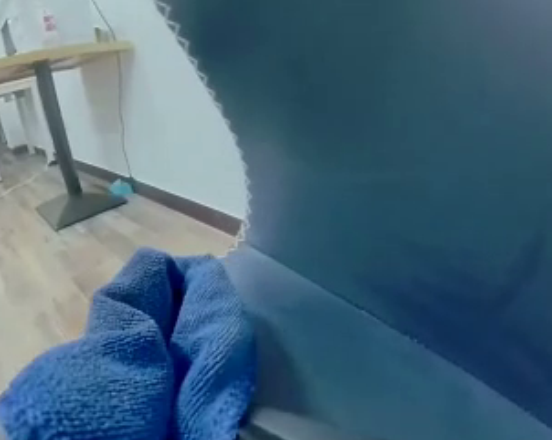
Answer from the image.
The z-distance from the camera to the bunched blue terry cloth seen at x=132, y=378 is 6.2 cm.
For pixel x=185, y=218 versus pixel x=106, y=338, closer to the camera is pixel x=106, y=338.
By my estimate, pixel x=116, y=325 is 7.5 cm from the camera.
The distance between the lens and pixel x=287, y=174 is 17.9 cm.
The estimated depth of pixel x=346, y=272 from the camera is 17.8 cm.
By my estimate, pixel x=234, y=37 is 13.9 cm from the camera.
